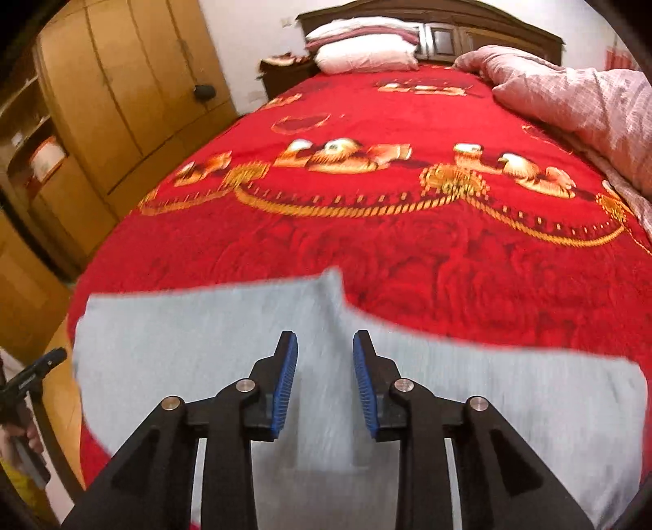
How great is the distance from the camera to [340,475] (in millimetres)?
107

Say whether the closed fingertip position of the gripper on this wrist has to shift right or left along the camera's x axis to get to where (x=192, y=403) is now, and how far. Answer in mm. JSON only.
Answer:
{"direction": "left", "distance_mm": 47}

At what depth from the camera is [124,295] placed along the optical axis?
0.236 meters

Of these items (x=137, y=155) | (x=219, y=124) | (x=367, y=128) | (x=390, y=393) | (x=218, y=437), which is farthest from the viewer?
(x=219, y=124)

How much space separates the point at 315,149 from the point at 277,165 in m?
0.065

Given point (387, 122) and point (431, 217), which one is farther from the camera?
point (387, 122)

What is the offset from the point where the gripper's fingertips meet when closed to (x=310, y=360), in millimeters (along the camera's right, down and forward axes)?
(-11, 18, 21)

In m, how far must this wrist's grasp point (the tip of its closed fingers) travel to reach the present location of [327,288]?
0.052

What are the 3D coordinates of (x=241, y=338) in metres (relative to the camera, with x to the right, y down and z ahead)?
(-0.060, 0.046, 0.166)

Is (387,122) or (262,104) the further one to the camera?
(262,104)

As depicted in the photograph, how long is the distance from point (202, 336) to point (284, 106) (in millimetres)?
777

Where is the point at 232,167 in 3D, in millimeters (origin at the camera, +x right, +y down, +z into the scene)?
(-160, -181, 380)

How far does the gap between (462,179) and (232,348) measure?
0.285 m

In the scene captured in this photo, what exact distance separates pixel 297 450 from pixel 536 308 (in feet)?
0.628

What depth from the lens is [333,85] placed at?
0.812m

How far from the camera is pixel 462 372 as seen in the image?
0.403 ft

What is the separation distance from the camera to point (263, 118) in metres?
0.616

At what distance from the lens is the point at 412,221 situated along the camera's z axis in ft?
0.699

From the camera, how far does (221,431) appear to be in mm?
54

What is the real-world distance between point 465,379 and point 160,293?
278 mm

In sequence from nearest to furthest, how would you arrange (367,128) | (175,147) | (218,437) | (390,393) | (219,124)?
(218,437)
(390,393)
(367,128)
(175,147)
(219,124)

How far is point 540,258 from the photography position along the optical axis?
161 millimetres

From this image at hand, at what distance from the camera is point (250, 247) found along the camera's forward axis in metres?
0.231

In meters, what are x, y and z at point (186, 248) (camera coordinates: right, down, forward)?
(-0.162, -0.030, 0.258)

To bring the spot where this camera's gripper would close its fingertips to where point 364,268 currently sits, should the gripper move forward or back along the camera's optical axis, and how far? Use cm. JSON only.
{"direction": "forward", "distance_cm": 6.1}

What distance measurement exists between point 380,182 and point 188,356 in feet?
0.830

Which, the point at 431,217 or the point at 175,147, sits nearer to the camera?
the point at 431,217
